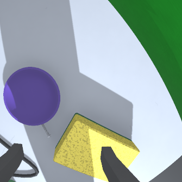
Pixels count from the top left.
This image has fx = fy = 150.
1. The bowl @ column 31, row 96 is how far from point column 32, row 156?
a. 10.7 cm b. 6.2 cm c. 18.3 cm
a
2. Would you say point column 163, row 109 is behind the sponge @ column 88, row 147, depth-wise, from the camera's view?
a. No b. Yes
b
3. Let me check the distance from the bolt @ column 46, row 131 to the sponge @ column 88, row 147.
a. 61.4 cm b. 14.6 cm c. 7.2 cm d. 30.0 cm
c
